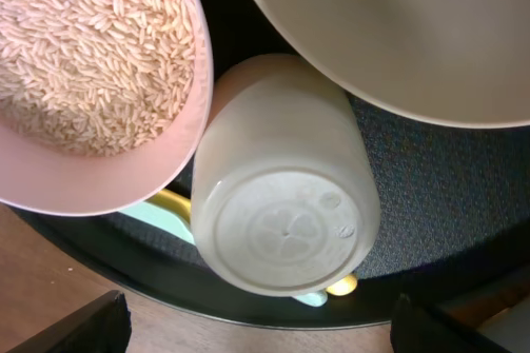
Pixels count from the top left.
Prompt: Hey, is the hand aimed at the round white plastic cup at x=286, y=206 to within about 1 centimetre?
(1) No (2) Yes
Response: (1)

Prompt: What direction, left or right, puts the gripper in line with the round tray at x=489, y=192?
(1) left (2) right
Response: (2)

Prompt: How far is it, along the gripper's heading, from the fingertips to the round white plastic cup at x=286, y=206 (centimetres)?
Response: 1.5 centimetres

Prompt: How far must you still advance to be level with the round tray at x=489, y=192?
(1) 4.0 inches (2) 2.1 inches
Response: (1)

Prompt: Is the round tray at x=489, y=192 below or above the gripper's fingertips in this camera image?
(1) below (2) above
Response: (2)

